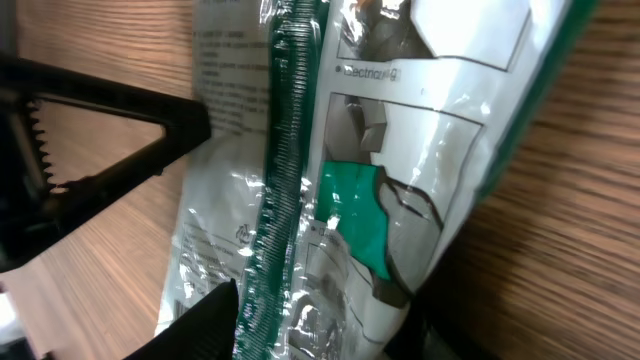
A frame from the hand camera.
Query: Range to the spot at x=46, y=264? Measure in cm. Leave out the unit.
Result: 34.0
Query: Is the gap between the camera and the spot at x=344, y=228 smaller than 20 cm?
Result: yes
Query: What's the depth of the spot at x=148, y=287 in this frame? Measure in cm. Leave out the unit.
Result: 19.9
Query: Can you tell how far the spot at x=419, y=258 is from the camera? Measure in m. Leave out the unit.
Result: 0.075
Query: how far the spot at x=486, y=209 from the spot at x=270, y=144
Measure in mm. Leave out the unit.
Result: 67
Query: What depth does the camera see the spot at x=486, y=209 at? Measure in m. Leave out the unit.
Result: 0.080
